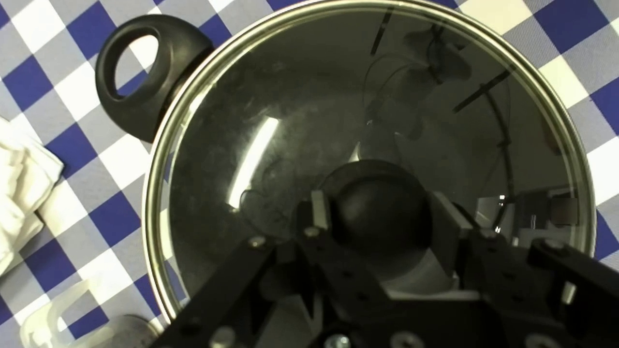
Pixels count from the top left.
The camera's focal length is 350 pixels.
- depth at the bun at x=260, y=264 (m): No bun in view
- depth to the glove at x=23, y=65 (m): Not in frame
- pixel of the lid: x=290, y=91
